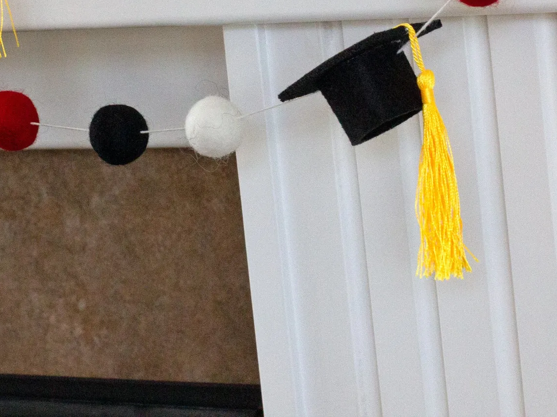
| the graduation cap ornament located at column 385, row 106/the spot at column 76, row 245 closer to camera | The graduation cap ornament located at column 385, row 106 |
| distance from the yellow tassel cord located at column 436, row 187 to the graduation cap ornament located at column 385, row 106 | 3.6 centimetres |
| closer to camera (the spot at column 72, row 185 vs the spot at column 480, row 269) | The spot at column 480, row 269 |
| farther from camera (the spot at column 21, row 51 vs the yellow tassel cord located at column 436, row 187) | The spot at column 21, row 51 |
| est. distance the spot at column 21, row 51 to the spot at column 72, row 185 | 8.8 centimetres |
